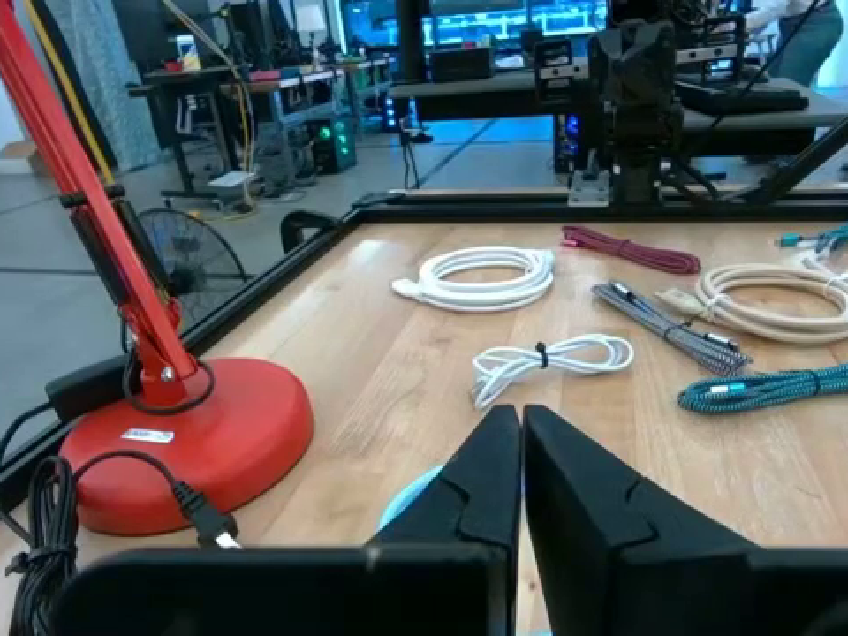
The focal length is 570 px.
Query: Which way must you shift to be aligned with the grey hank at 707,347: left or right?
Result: Right.
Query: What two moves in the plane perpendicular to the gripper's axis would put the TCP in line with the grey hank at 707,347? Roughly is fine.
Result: The gripper should go 6 in to the right and 4 in down.
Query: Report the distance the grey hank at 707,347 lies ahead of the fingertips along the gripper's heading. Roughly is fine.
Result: 11 in or so.
